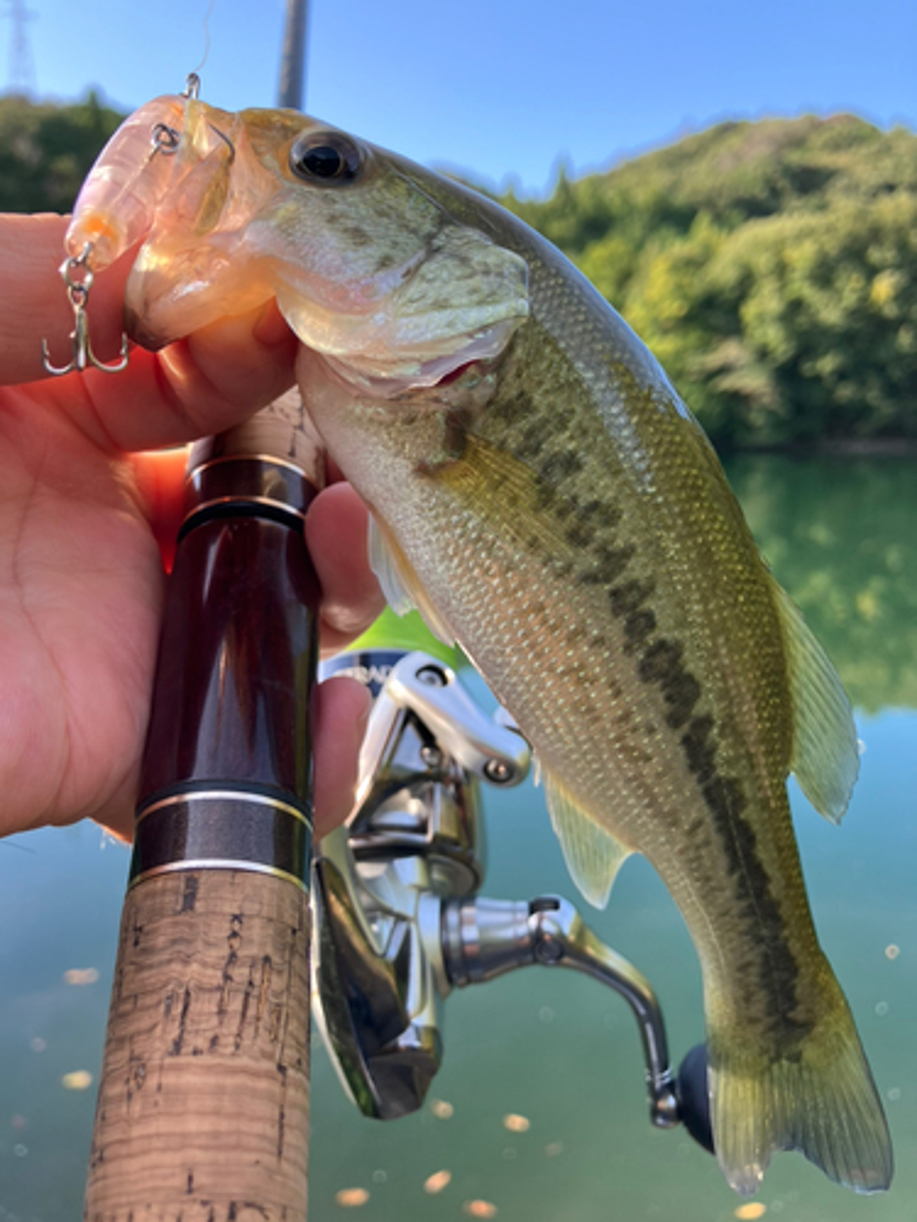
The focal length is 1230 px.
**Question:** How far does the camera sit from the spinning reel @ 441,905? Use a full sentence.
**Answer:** The distance from the camera to the spinning reel @ 441,905 is 23.5 cm.

